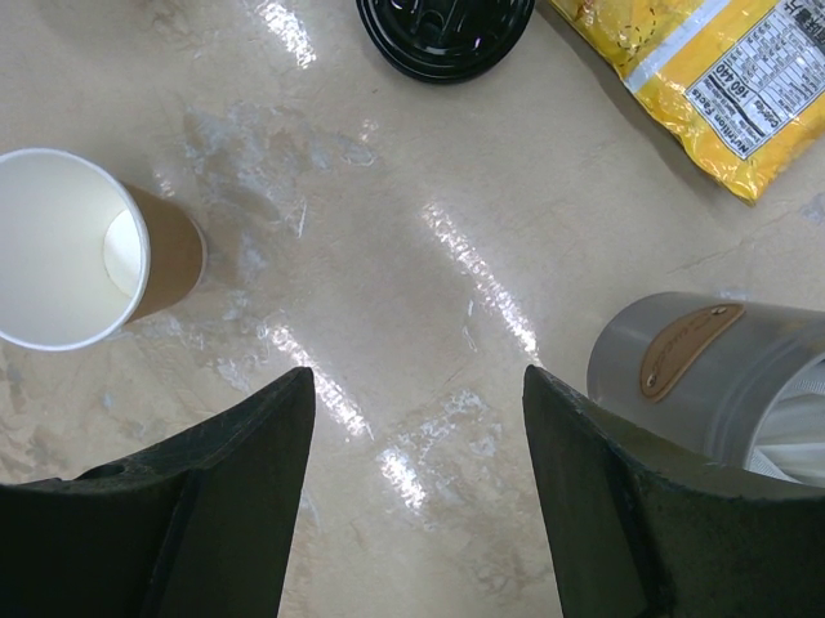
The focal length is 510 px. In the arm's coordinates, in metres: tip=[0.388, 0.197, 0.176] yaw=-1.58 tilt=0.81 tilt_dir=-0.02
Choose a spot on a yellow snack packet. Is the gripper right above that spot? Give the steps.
Yellow snack packet: at (728, 71)
Spot straight below the gripper: (417, 329)
Error right in the image ≈ 0.166 m
Error up in the image ≈ 0.142 m
Image right, in the arm's axes = (cos(yaw), sin(yaw)) = (cos(-1.58), sin(-1.58)) = (-0.009, -1.000)
Image up, in the arm's axes = (-sin(yaw), cos(yaw)) = (1.000, -0.009)
Move = error right × image right + error up × image up = 0.166 × (-0.009, -1.000) + 0.142 × (1.000, -0.009) = (0.141, -0.167) m
Target = tip + move = (0.388, 0.197) + (0.141, -0.167) = (0.529, 0.030) m
Distance to move = √(0.141² + (-0.167)²) = 0.219 m
Lined up (within 0.02 m)? 0.219 ≥ 0.02, so no
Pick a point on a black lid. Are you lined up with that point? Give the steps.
Black lid: at (442, 41)
Spot straight below the gripper: (417, 329)
Error right in the image ≈ 0.013 m
Error up in the image ≈ 0.155 m
Image right, in the arm's axes = (cos(yaw), sin(yaw)) = (cos(-1.58), sin(-1.58)) = (-0.009, -1.000)
Image up, in the arm's axes = (-sin(yaw), cos(yaw)) = (1.000, -0.009)
Move = error right × image right + error up × image up = 0.013 × (-0.009, -1.000) + 0.155 × (1.000, -0.009) = (0.155, -0.014) m
Target = tip + move = (0.388, 0.197) + (0.155, -0.014) = (0.543, 0.183) m
Distance to move = √(0.155² + (-0.014)²) = 0.156 m
Lined up (within 0.02 m)? 0.156 ≥ 0.02, so no
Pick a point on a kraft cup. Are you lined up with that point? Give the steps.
Kraft cup: at (98, 254)
Spot straight below the gripper: (417, 329)
Error right in the image ≈ -0.196 m
Error up in the image ≈ 0.046 m
Image right, in the arm's axes = (cos(yaw), sin(yaw)) = (cos(-1.58), sin(-1.58)) = (-0.009, -1.000)
Image up, in the arm's axes = (-sin(yaw), cos(yaw)) = (1.000, -0.009)
Move = error right × image right + error up × image up = -0.196 × (-0.009, -1.000) + 0.046 × (1.000, -0.009) = (0.048, 0.196) m
Target = tip + move = (0.388, 0.197) + (0.048, 0.196) = (0.436, 0.393) m
Distance to move = √(0.048² + 0.196²) = 0.202 m
Lined up (within 0.02 m)? 0.202 ≥ 0.02, so no
